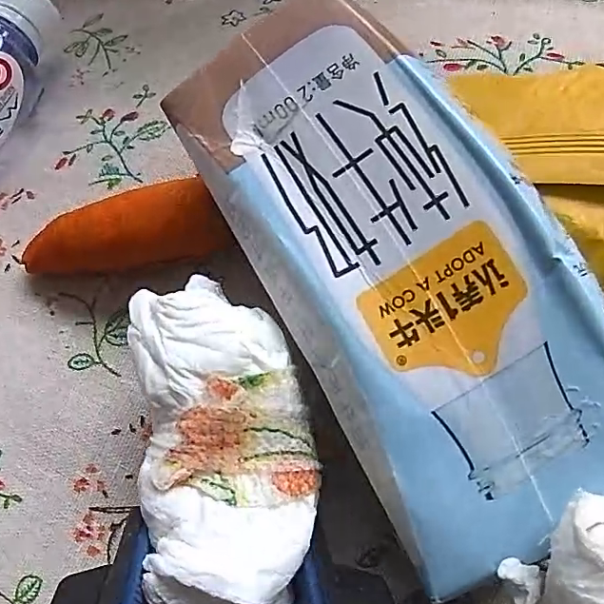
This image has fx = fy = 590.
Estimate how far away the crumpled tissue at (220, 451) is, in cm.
11.0
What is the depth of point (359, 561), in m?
0.13
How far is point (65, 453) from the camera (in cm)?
15.6
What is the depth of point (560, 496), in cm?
8.2
